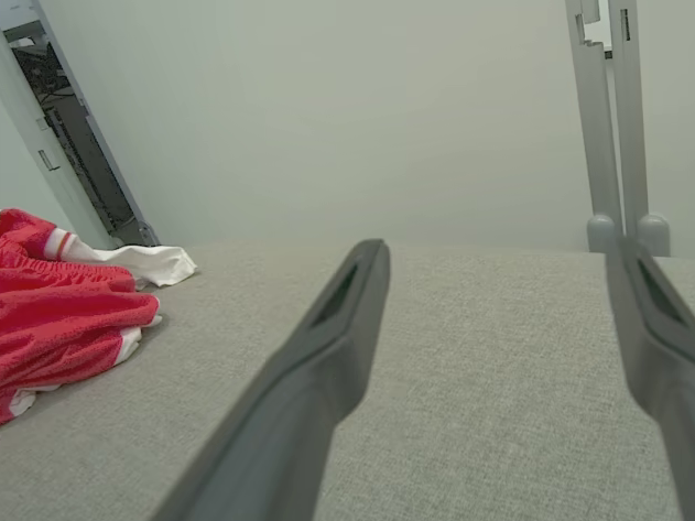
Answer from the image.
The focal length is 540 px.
camera depth of the point at (210,175) (inches): 43.5
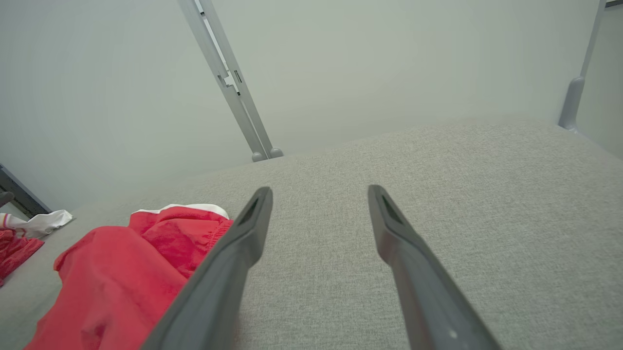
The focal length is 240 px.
camera depth of the garment @ (121,272) (inches): 9.4
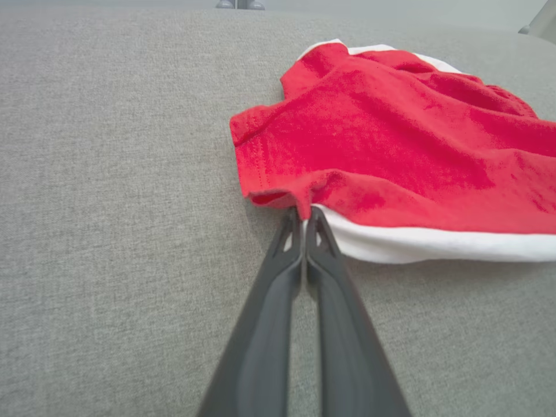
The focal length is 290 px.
camera depth of the garment @ (416,150) (inches): 7.1
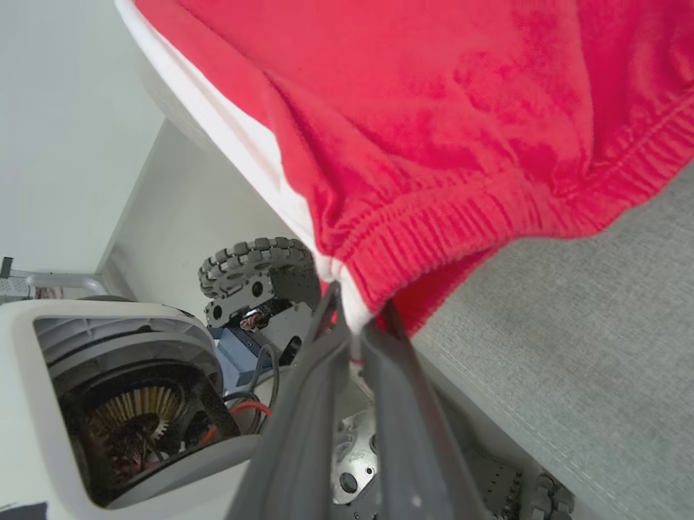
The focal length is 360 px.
camera depth of the point at (525,269) (inches): 6.8
